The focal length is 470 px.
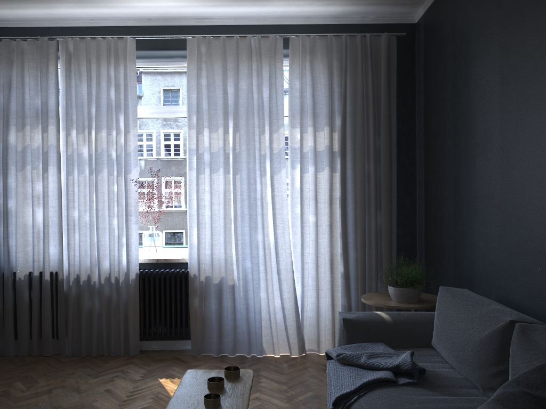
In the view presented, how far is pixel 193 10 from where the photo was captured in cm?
409

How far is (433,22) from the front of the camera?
12.6ft

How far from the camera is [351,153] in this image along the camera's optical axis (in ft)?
13.6

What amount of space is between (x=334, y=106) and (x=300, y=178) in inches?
26.7

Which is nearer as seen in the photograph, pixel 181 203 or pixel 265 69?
pixel 265 69

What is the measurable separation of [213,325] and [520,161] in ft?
8.97

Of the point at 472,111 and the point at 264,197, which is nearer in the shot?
the point at 472,111

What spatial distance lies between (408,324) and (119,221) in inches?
99.1

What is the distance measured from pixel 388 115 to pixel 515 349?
2.60m

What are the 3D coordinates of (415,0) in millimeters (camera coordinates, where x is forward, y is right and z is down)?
(3932, 1182, -1764)

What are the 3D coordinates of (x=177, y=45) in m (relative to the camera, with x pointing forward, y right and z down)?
(4.28, -0.87, -1.51)

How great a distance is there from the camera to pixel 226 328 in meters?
4.14

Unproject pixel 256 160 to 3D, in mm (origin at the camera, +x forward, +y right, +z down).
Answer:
(4110, -146, -453)

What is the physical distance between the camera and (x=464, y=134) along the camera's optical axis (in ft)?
10.7

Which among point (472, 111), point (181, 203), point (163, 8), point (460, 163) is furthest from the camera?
point (181, 203)

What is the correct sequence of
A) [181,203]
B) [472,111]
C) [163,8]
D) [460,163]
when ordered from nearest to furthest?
[472,111] → [460,163] → [163,8] → [181,203]

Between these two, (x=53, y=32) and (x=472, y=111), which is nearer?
(x=472, y=111)

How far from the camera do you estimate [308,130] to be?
13.5ft

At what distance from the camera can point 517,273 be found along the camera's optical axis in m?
2.57

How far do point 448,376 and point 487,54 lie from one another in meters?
1.92

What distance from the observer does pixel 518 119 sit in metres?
2.54

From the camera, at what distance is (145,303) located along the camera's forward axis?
4164mm

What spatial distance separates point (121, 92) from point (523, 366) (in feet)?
12.0
